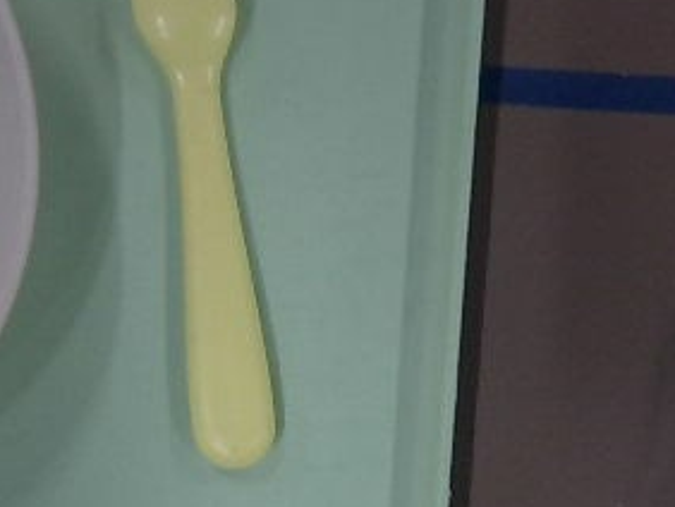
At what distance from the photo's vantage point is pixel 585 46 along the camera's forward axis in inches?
11.54

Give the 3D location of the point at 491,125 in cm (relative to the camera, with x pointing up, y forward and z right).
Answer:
(3.3, 29.5, 4.1)

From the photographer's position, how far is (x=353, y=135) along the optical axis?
0.964 ft

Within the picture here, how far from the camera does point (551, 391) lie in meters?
0.29

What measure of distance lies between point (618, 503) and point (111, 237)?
154 mm

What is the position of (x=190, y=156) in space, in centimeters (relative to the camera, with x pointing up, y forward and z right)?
(2.4, 28.9, -3.7)

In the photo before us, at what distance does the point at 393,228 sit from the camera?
293 mm

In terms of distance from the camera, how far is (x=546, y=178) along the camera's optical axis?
11.60 inches

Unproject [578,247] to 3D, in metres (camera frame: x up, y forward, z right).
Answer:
(0.002, 0.295, 0.064)

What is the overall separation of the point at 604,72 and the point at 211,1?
102 mm

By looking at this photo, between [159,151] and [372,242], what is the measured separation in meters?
0.06

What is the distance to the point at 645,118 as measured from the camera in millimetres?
293

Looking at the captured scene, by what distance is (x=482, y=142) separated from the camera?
29.5 centimetres

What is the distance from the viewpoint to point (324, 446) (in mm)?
295

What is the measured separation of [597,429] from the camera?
295mm

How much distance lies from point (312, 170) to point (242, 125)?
0.02 meters

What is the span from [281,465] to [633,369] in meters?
0.10

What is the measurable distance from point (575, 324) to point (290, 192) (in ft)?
0.27
